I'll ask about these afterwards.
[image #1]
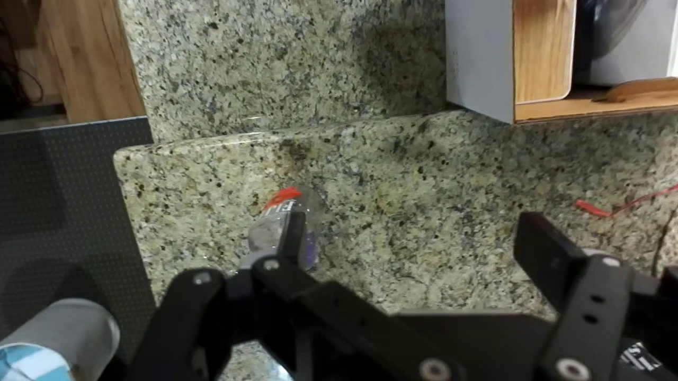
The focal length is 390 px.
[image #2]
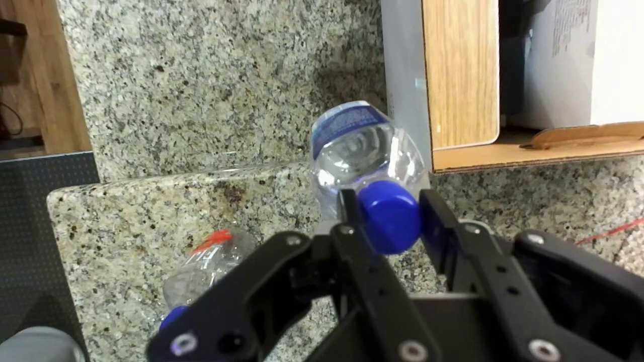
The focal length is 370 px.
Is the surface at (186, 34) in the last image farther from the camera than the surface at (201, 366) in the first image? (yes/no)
yes
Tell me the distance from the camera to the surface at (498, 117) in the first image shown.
36.8 cm
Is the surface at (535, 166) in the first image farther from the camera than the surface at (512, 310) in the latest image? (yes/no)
yes
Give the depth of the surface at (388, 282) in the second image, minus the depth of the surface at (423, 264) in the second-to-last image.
-44.0 cm
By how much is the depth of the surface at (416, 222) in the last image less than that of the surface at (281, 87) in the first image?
42.4 cm
